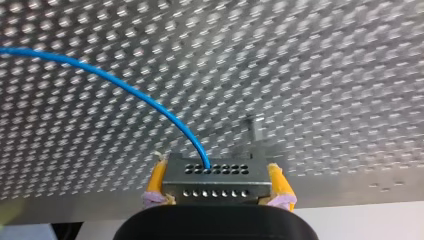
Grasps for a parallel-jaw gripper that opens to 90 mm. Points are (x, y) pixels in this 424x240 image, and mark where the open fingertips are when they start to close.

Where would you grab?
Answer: [[233, 127], [280, 130]]

